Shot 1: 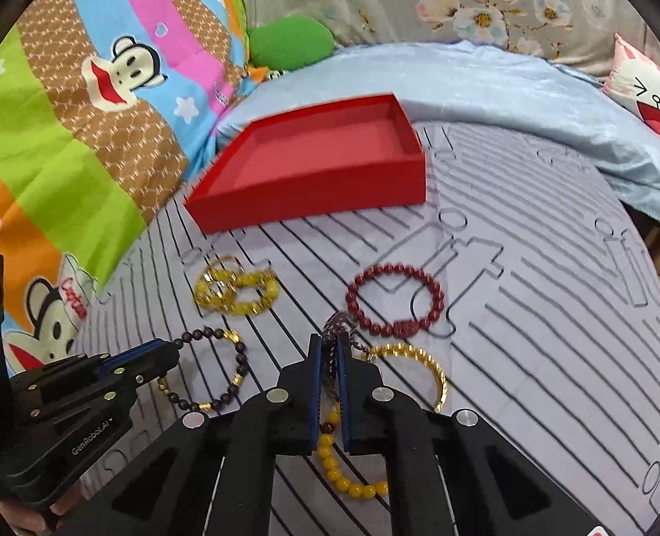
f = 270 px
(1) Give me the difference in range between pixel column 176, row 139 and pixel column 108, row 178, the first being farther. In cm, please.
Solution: approx. 8.7cm
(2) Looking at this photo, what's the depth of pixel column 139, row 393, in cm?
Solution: approx. 17.5cm
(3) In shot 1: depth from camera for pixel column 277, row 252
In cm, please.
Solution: approx. 23.9cm
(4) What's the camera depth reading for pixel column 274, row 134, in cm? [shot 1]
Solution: approx. 41.8cm
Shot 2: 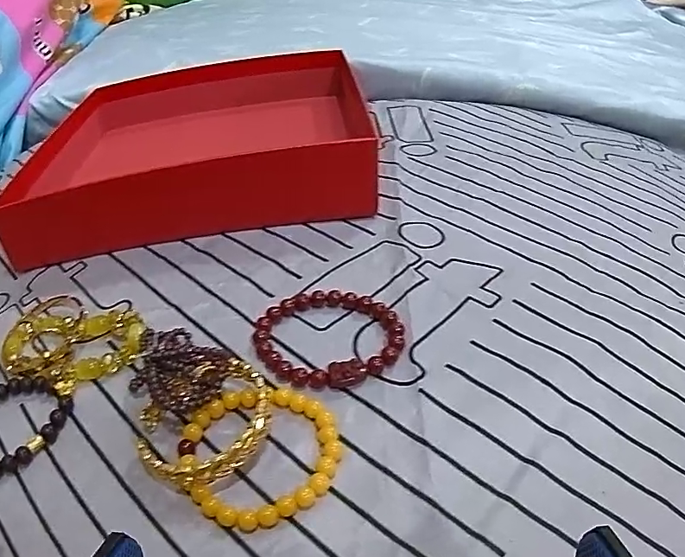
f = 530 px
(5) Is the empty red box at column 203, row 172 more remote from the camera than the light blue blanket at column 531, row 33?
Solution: nope
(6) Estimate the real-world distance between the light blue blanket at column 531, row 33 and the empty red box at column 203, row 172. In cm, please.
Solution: approx. 53.0cm
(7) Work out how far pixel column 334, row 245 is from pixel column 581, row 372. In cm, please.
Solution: approx. 14.7cm
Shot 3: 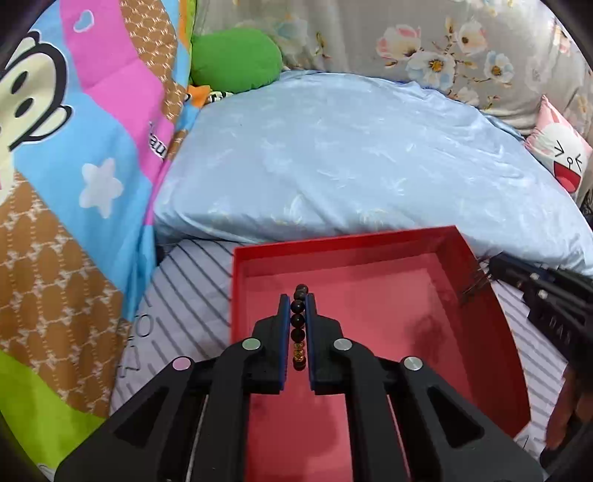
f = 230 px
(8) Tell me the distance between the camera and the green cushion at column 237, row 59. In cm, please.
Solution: approx. 53.9cm
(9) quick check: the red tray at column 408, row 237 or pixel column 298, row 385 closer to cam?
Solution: pixel column 298, row 385
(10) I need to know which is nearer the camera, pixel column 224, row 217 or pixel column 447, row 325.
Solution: pixel column 447, row 325
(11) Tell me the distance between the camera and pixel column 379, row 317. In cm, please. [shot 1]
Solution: approx. 17.6cm
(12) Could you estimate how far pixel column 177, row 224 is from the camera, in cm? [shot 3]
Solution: approx. 25.4cm
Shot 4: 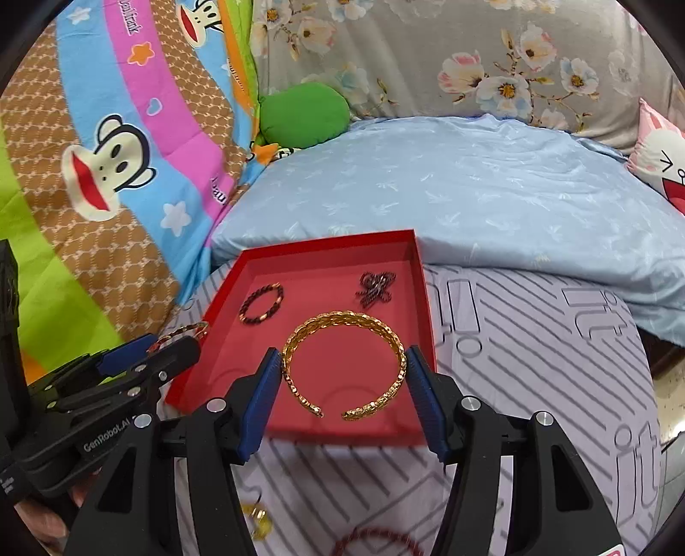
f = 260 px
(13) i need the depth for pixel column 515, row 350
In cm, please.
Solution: approx. 21.5cm
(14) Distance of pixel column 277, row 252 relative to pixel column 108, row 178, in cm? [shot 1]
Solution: approx. 34.9cm
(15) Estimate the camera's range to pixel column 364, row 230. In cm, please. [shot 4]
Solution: approx. 35.4cm
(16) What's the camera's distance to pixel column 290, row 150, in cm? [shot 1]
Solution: approx. 37.9cm
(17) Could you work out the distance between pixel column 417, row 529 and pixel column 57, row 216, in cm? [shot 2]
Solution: approx. 26.3cm
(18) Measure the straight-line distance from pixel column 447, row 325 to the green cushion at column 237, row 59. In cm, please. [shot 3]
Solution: approx. 82.6cm
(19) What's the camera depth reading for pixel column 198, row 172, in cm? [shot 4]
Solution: approx. 43.3cm
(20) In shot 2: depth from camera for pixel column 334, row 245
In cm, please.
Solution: approx. 29.7cm
